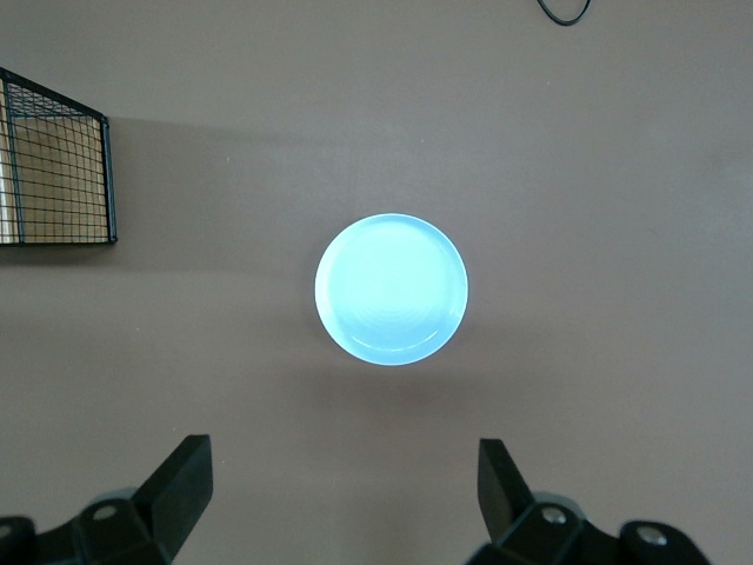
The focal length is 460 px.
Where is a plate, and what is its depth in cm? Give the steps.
Location: (391, 287)
Endpoints: (315, 289), (467, 289)
Apparent size = 467 - 315 = 152 px
Physical size: about 18.5 cm
Distance = focal length * physical size / apparent size = 460 * 18.5 / 152 = 56.0 cm
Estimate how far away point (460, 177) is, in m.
0.552
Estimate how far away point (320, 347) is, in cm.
57.8
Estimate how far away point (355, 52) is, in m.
0.539
